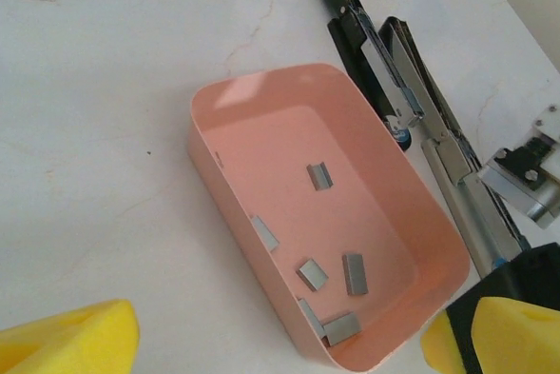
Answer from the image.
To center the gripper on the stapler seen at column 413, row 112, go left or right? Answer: Right
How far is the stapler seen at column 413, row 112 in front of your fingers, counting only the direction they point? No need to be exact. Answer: Approximately 23 cm
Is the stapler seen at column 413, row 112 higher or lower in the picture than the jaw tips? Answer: Higher
